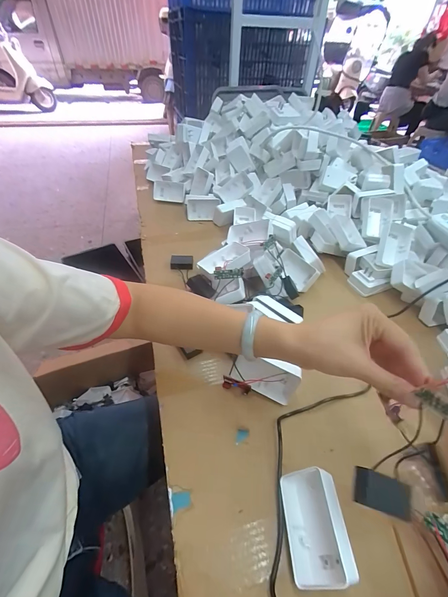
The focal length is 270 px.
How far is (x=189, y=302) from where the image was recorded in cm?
33.3

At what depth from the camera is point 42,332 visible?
0.836 feet

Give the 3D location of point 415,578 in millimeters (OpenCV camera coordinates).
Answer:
(188, 275, 269)

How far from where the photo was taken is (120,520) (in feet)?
2.886

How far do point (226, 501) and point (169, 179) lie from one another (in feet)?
2.556

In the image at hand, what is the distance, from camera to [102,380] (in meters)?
1.089

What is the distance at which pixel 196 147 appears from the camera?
2.818 ft

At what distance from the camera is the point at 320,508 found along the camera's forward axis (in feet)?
0.961

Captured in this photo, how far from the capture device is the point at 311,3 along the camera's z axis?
1358mm

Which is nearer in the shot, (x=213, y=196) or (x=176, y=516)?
(x=176, y=516)

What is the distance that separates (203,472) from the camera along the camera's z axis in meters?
0.330

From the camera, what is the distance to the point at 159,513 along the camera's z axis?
903 millimetres

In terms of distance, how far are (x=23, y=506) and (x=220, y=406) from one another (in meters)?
0.225

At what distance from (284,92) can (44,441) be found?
4.722ft

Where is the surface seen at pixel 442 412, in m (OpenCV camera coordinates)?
(0.182, 0.095, 0.228)

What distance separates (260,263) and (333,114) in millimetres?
923

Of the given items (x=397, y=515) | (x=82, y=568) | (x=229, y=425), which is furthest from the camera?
(x=82, y=568)

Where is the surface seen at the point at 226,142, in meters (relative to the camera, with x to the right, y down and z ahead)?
(0.009, -0.488, 0.856)

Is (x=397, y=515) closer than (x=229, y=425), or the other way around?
(x=397, y=515)

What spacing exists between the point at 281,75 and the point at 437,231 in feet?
4.171

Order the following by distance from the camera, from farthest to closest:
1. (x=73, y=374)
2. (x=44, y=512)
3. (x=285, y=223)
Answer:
1. (x=73, y=374)
2. (x=285, y=223)
3. (x=44, y=512)

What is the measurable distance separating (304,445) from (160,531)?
0.812m

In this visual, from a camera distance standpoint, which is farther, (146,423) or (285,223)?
(285,223)
